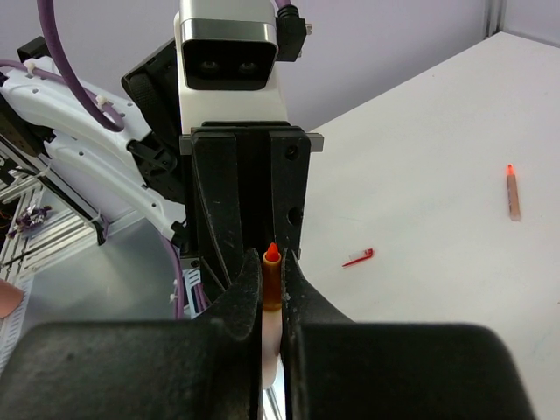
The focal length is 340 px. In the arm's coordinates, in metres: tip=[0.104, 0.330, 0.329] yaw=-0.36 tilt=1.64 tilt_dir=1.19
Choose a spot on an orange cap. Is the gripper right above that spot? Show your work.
Orange cap: pixel (273, 255)
Where the gripper would land: below the picture
Gap right in the picture ≈ 0.005 m
Gap up in the picture ≈ -0.011 m (measured parallel to the ground, though from here the point appears above the landing spot)
Picture right, in the arm's axes = (cos(yaw), sin(yaw)) = (cos(-0.36), sin(-0.36)) = (0.936, -0.352)
Picture up, in the arm's axes = (-sin(yaw), cos(yaw)) = (0.352, 0.936)
Move = gap right × picture right + gap up × picture up = 0.005 × (0.936, -0.352) + (-0.011) × (0.352, 0.936) = (0.001, -0.012) m
Target = tip + move = (0.104, 0.330) + (0.001, -0.012) = (0.105, 0.318) m
Length of the move = √(0.001² + (-0.012)²) = 0.012 m
Lined up (within 0.02 m)? 0.012 < 0.02, so yes
